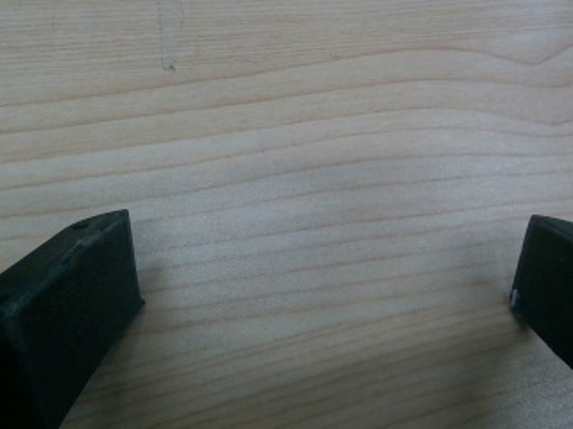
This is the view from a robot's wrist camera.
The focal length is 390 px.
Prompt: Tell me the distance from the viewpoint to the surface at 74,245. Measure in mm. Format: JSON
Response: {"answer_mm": 68}

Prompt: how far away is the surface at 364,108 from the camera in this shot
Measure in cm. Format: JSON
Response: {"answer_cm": 12.4}

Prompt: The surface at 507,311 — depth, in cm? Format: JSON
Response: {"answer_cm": 9.8}

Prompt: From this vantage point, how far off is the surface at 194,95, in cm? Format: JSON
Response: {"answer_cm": 12.6}

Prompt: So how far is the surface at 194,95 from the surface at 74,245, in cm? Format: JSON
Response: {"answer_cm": 7.3}

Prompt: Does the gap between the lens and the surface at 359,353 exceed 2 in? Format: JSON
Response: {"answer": true}

